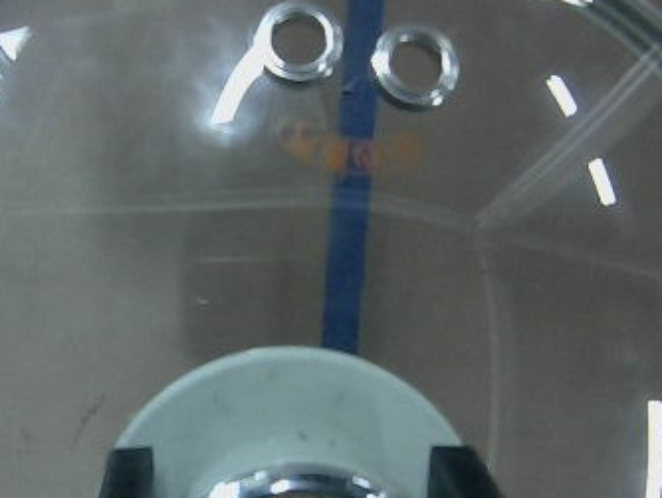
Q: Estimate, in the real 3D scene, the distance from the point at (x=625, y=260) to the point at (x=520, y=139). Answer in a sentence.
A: The point at (x=625, y=260) and the point at (x=520, y=139) sit about 3.9 centimeters from each other.
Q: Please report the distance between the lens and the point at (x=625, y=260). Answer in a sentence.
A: The z-distance from the camera to the point at (x=625, y=260) is 22.3 centimeters.
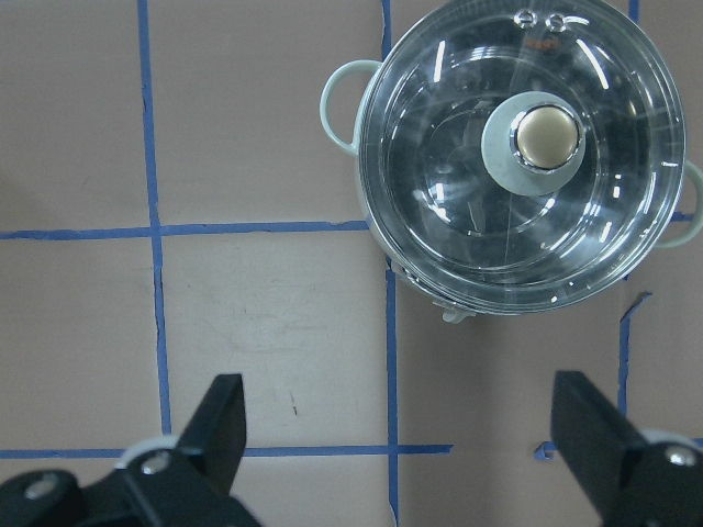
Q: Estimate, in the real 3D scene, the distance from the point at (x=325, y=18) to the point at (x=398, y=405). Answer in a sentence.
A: The point at (x=325, y=18) and the point at (x=398, y=405) sit about 39.7 centimeters from each other.
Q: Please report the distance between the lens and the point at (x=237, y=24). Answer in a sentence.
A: The z-distance from the camera to the point at (x=237, y=24) is 50.3 centimeters.
